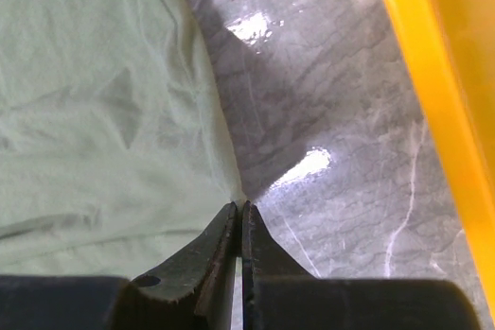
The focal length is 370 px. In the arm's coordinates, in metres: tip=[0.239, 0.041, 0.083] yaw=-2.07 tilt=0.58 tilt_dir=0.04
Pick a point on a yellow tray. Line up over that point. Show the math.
Yellow tray: pixel (468, 2)
Spot straight below the gripper: (287, 151)
Offset right in the picture ~ 0.080 m
Offset up in the picture ~ 0.079 m
Picture right, in the arm's axes = (cos(yaw), sin(yaw)) = (cos(-2.07), sin(-2.07)) = (-0.479, -0.878)
Picture up, in the arm's axes = (-sin(yaw), cos(yaw)) = (0.878, -0.479)
Move = offset right * picture right + offset up * picture up = 0.080 * (-0.479, -0.878) + 0.079 * (0.878, -0.479) = (0.031, -0.108) m
New position = tip + move = (0.239, 0.041) + (0.031, -0.108) = (0.270, -0.067) m
Distance to move = sqrt(0.031**2 + (-0.108)**2) = 0.112 m
Already lined up (within 0.02 m)? 0.112 >= 0.02, so no
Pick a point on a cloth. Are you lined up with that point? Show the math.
Cloth: pixel (89, 161)
Spot straight below the gripper: (287, 151)
Offset right in the picture ~ -0.135 m
Offset up in the picture ~ -0.017 m
Picture right, in the arm's axes = (cos(yaw), sin(yaw)) = (cos(-2.07), sin(-2.07)) = (-0.479, -0.878)
Picture up, in the arm's axes = (-sin(yaw), cos(yaw)) = (0.878, -0.479)
Move = offset right * picture right + offset up * picture up = -0.135 * (-0.479, -0.878) + (-0.017) * (0.878, -0.479) = (0.050, 0.127) m
New position = tip + move = (0.239, 0.041) + (0.050, 0.127) = (0.289, 0.168) m
Distance to move = sqrt(0.050**2 + 0.127**2) = 0.136 m
Lined up (within 0.02 m)? 0.136 >= 0.02, so no
